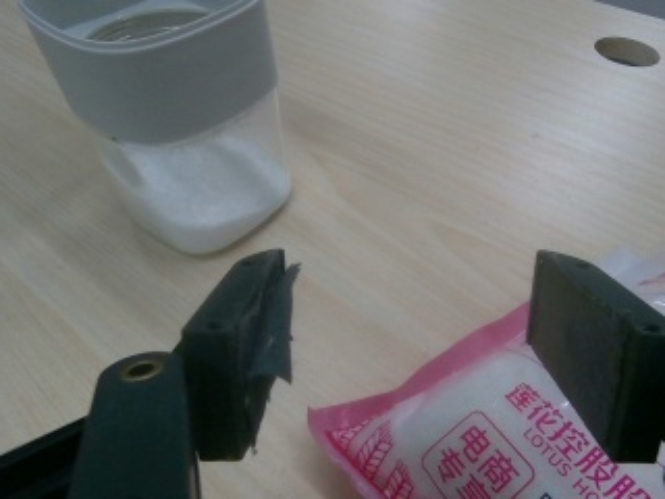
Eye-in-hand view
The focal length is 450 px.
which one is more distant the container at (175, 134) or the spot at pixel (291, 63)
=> The spot at pixel (291, 63)
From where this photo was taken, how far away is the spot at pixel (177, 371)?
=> Approximately 0.067 m
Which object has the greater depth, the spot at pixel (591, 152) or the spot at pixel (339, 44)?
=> The spot at pixel (339, 44)
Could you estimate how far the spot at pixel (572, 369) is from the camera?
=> Approximately 0.080 m
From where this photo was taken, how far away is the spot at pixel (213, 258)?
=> Approximately 0.222 m
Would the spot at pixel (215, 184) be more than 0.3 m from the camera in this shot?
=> No
